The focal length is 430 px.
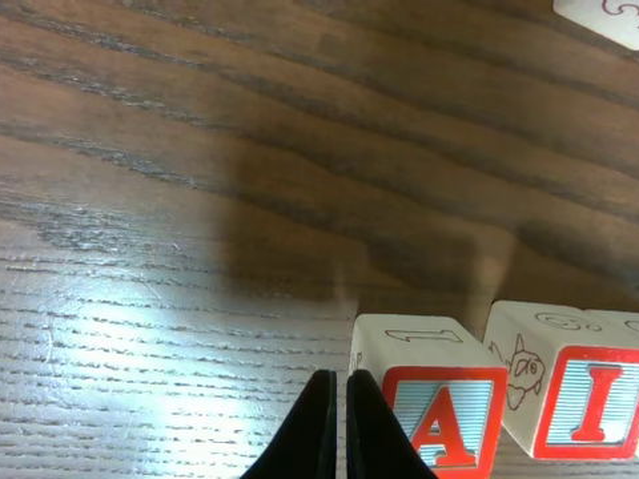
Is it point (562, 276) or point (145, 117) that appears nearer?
point (145, 117)

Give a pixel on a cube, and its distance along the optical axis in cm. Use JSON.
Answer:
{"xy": [443, 419], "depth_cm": 9.2}

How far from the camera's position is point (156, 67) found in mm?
100

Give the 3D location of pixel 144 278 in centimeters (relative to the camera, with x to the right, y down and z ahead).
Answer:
(-4.3, 1.0, 10.9)

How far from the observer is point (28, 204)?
0.335 ft

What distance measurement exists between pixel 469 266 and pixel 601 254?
43 mm

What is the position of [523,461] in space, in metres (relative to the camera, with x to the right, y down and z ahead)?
(0.067, 0.072, 0.137)

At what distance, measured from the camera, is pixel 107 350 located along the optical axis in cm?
11.2

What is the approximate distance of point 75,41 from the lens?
9.7cm

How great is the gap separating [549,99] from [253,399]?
115 mm

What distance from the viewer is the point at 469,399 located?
91 millimetres

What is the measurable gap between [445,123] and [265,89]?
0.046 metres

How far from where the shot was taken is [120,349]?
0.367 feet

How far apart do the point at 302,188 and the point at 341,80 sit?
2.8 centimetres

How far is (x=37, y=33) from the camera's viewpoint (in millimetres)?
95

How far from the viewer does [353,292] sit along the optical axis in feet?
0.384
